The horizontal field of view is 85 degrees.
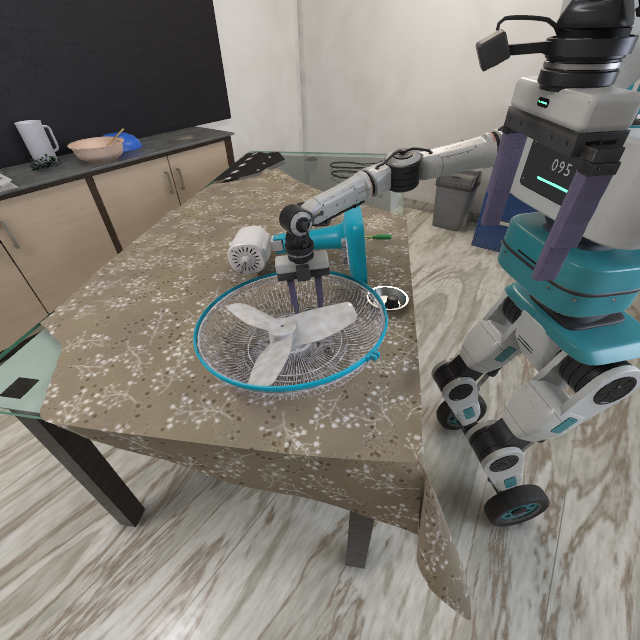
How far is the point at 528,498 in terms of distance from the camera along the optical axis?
3.627 feet

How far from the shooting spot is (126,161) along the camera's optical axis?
2.001 metres

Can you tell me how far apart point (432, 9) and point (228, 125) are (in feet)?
5.901

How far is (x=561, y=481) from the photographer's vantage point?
135.1 centimetres

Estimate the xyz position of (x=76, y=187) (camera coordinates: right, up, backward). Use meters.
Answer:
(-1.317, 0.717, -1.869)

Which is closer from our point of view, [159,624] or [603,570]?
[159,624]

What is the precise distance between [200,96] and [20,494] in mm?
2762

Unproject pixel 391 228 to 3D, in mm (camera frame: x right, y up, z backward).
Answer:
(292, 374, -1411)

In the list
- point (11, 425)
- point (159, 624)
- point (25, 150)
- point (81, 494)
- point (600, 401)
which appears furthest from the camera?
point (25, 150)

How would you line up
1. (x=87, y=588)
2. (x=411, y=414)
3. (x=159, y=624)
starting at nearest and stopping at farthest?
1. (x=411, y=414)
2. (x=159, y=624)
3. (x=87, y=588)

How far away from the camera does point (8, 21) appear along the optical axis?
1.729 meters

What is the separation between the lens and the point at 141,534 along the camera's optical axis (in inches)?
48.56

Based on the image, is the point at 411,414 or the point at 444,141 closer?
the point at 411,414

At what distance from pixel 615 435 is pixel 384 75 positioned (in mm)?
3114

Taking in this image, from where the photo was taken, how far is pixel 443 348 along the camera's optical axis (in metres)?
1.933

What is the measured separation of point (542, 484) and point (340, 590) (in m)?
0.865

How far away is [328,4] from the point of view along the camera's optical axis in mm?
2969

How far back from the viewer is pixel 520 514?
1175 millimetres

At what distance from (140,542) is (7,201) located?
65.62 inches

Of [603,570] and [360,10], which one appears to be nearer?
[603,570]

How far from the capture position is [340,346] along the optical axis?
842 mm

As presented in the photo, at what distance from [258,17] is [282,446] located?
3.535 m

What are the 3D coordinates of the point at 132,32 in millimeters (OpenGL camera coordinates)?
(-1176, 1804, -2168)
